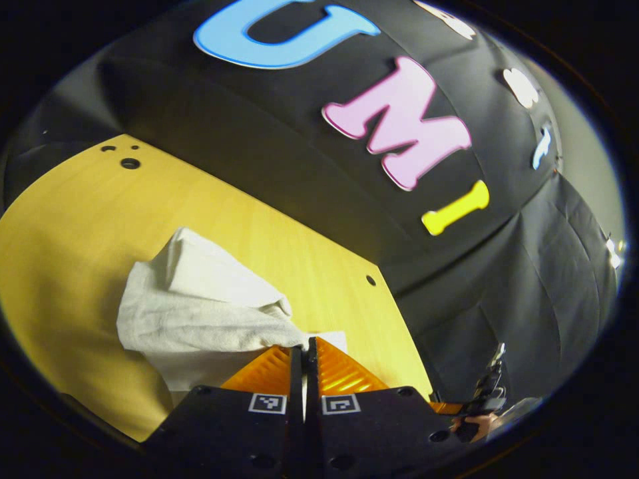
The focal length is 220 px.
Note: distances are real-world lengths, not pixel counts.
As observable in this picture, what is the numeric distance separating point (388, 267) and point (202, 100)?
0.904 m

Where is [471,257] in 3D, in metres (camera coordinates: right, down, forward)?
(0.693, 0.086, 0.785)

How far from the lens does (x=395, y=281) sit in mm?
947

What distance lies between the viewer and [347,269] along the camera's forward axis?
67.8 centimetres

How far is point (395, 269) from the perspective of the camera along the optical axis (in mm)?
898

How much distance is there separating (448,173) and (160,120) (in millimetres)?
702

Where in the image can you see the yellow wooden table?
[66,226]

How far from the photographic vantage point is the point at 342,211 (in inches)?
22.61

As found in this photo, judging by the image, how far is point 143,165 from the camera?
345 millimetres

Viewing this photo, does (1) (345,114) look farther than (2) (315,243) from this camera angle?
No

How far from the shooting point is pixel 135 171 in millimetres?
319

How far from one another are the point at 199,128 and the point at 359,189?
0.401 metres

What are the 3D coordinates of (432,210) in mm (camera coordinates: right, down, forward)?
(351, -102, 590)

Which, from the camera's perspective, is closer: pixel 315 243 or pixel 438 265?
pixel 315 243

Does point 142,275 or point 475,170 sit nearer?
point 142,275

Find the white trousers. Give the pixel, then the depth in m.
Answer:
(193, 309), 0.117 m

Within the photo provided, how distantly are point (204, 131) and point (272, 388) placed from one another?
470 millimetres

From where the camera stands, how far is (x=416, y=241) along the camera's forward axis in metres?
0.724

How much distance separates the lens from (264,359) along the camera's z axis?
93mm
